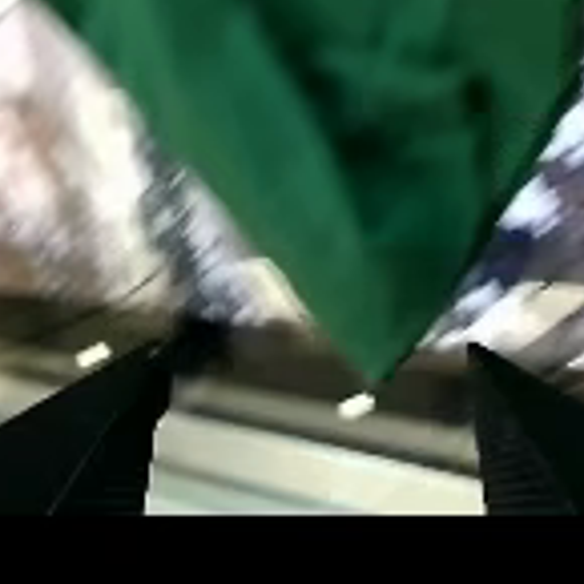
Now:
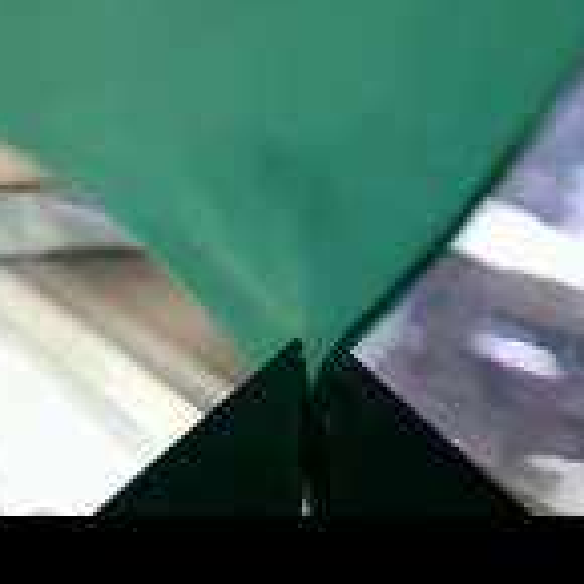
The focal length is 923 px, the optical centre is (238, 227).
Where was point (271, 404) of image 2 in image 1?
on the gripper
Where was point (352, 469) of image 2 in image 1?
on the gripper
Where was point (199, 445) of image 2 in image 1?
on the gripper
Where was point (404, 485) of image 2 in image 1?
on the gripper
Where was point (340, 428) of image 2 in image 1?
on the gripper
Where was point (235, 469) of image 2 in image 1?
on the gripper
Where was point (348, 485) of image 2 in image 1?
on the gripper
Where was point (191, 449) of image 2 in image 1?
on the gripper
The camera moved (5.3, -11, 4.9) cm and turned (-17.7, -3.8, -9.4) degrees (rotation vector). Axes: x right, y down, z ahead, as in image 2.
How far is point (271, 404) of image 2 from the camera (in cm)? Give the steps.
In image 1: it moves with the camera, so can't triangulate
Depth ≈ 13.4 cm
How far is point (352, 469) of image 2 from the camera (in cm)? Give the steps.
In image 1: it moves with the camera, so can't triangulate
Depth ≈ 12.1 cm
